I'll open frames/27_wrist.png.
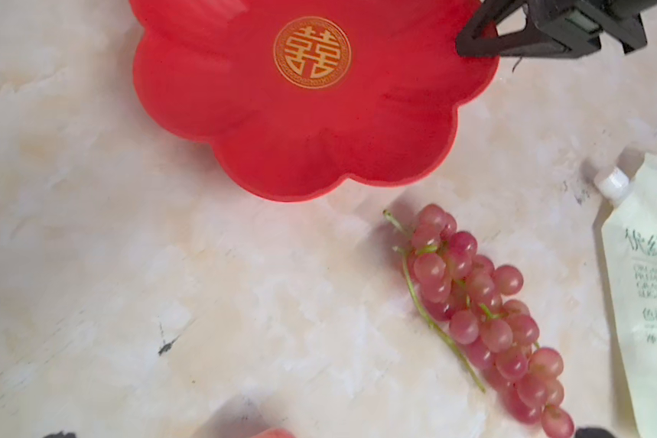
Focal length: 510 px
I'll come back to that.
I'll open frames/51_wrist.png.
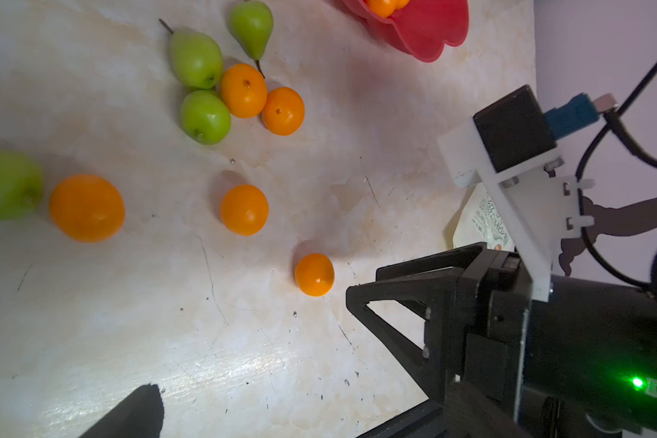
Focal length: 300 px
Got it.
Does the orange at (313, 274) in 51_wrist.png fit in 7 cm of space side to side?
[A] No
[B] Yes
[B] Yes
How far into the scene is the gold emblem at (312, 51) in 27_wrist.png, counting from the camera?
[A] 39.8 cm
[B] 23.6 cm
[A] 39.8 cm
